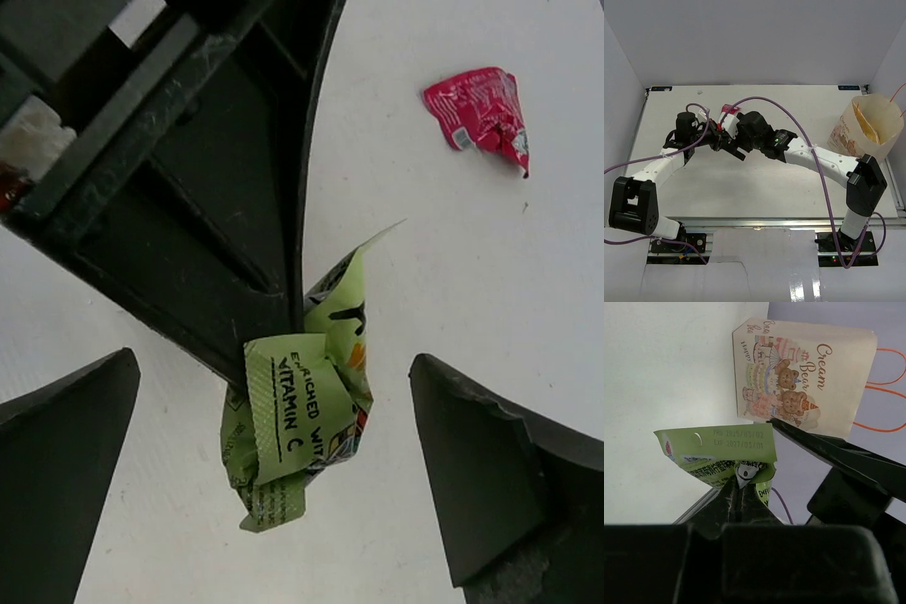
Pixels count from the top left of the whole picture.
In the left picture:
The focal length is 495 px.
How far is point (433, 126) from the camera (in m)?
0.383
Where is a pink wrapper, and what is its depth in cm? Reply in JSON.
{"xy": [477, 110], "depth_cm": 37.0}
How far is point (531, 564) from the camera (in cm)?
7.6
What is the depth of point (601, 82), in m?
0.444
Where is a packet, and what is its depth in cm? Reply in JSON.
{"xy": [296, 422], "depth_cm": 13.2}
